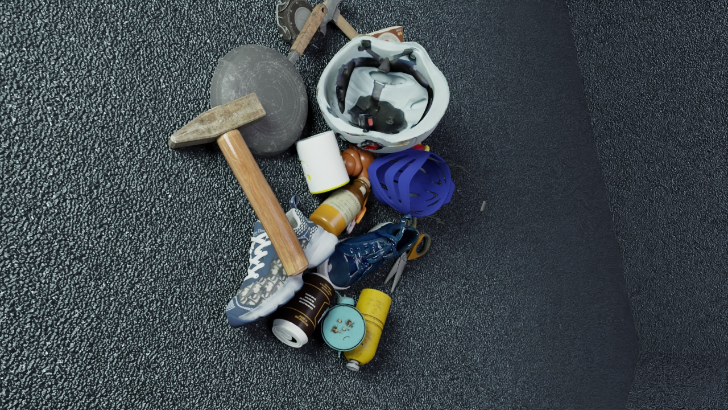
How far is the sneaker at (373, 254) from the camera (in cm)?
110.7
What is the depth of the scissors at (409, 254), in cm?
128.3
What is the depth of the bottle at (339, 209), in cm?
106.4
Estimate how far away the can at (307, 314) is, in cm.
96.3
